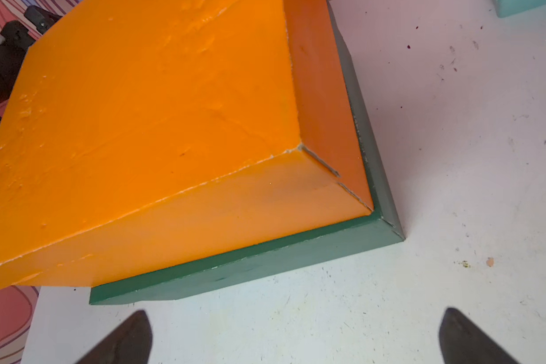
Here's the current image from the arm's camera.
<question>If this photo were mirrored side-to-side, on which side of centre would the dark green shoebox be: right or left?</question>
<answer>left</answer>
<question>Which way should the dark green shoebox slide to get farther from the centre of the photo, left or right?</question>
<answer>right</answer>
